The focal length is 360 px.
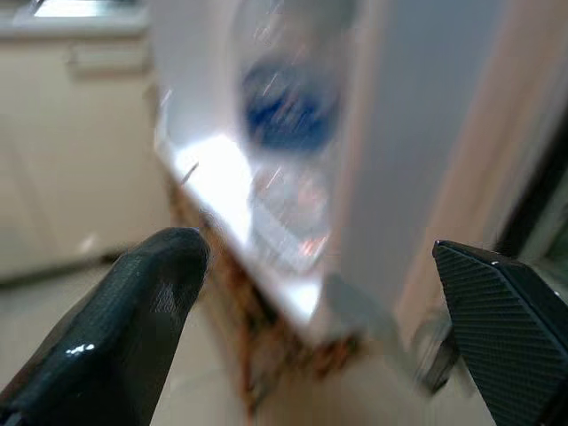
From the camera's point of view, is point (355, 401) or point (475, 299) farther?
point (355, 401)

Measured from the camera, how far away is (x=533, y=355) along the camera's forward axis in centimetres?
6.4

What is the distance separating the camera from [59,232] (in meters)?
0.992

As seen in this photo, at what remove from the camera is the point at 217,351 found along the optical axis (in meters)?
0.940

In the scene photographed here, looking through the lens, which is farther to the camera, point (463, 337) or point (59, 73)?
point (59, 73)

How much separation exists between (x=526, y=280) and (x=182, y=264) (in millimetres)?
73

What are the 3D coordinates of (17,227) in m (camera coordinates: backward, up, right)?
(-0.943, -0.039, -0.708)

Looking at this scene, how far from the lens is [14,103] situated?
2.747 ft

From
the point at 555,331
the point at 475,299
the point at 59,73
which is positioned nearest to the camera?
the point at 555,331

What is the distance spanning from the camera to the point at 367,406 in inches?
33.22

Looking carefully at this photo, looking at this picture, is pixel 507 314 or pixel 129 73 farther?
pixel 129 73

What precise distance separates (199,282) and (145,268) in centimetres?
2.9

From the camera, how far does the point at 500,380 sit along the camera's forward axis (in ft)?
0.240

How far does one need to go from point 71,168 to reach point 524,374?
1059 mm

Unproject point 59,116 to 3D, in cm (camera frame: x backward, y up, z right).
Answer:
(-87.2, 23.3, -55.4)

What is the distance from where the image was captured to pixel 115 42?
2.783 feet

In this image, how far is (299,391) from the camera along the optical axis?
86.9 centimetres

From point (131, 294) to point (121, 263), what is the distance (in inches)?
0.45

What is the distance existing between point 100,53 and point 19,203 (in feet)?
1.427

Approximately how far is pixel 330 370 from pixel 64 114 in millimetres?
912

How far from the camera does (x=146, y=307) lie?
0.217ft

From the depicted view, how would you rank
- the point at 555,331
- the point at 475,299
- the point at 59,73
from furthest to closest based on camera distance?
the point at 59,73 → the point at 475,299 → the point at 555,331

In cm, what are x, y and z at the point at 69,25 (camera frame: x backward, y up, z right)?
(-81.2, 42.3, -49.2)
